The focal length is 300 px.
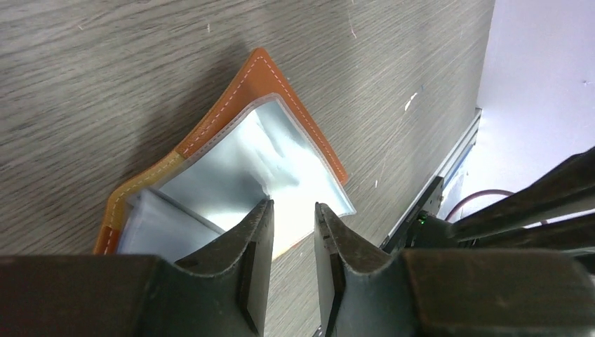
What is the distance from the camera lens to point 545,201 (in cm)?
10.0

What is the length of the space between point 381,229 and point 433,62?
190mm

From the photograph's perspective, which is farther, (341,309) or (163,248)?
(163,248)

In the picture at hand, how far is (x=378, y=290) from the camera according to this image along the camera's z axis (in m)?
0.045

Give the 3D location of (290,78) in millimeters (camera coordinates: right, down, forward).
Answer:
(-4, -50, 165)

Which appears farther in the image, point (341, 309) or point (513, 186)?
point (513, 186)

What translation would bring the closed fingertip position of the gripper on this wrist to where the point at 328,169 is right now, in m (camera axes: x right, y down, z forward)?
(0.019, -0.018, 0.015)

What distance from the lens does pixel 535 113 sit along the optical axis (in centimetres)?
51.4

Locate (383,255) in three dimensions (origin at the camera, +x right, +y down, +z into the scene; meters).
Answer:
(0.023, 0.022, 0.080)

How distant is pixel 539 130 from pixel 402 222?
0.346 m

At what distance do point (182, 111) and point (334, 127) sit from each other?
4.48 inches

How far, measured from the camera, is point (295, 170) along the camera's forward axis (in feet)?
0.499

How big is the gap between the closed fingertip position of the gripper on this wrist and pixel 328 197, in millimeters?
32

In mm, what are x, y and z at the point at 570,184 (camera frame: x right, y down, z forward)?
(88, 4, 96)

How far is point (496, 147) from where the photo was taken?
0.591 m

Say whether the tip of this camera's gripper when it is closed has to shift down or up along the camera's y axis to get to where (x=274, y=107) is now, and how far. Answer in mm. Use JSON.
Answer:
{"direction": "up", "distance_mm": 45}

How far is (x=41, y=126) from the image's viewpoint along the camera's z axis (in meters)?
0.091

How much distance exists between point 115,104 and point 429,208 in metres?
0.423

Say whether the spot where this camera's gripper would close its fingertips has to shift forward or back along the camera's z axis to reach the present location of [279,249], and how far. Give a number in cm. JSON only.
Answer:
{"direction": "forward", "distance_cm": 2.3}

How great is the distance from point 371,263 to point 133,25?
106mm

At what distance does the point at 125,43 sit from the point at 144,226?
0.064 metres

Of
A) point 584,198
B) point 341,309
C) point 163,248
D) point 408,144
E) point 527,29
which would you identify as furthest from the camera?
point 527,29

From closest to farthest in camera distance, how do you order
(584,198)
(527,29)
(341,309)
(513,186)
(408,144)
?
(341,309)
(584,198)
(408,144)
(527,29)
(513,186)

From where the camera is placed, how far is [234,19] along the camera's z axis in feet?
0.427

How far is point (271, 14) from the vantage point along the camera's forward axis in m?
0.144

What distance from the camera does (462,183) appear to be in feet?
1.995

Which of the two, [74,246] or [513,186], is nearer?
[74,246]
